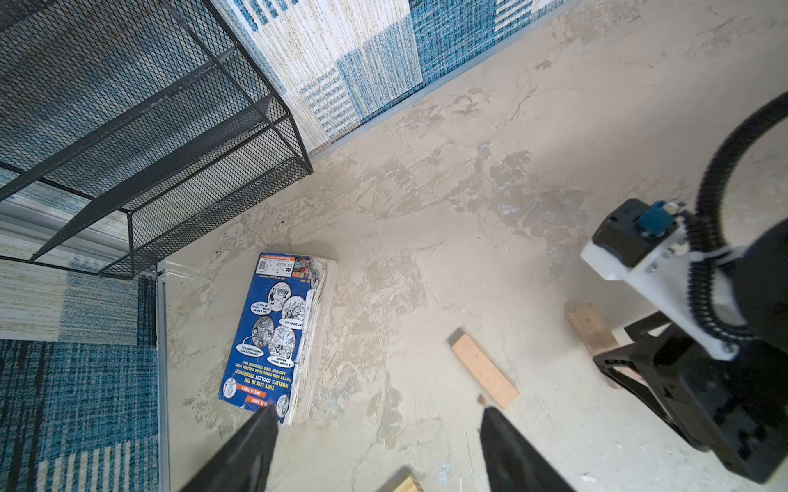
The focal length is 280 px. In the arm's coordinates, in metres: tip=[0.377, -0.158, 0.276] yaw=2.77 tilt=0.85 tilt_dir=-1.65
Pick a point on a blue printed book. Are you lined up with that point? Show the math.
Blue printed book: pixel (277, 344)
Spot straight below the gripper: (442, 356)
Offset right in the picture ≈ -0.210 m
Offset up in the picture ≈ 0.014 m
Picture right, in the arm's axes = (cos(yaw), sin(yaw)) = (cos(2.77), sin(2.77)) = (-0.932, 0.363)
Picture up, in the arm's axes = (-sin(yaw), cos(yaw)) = (-0.363, -0.932)
Move = offset right × picture right + offset up × picture up = -0.210 × (-0.932, 0.363) + 0.014 × (-0.363, -0.932) = (0.191, -0.089) m
New position = tip + move = (0.377, -0.158) + (0.191, -0.089) = (0.568, -0.247) m
Distance to move = √(0.191² + (-0.089)²) = 0.211 m
Lined up (within 0.02 m)? 0.211 ≥ 0.02, so no
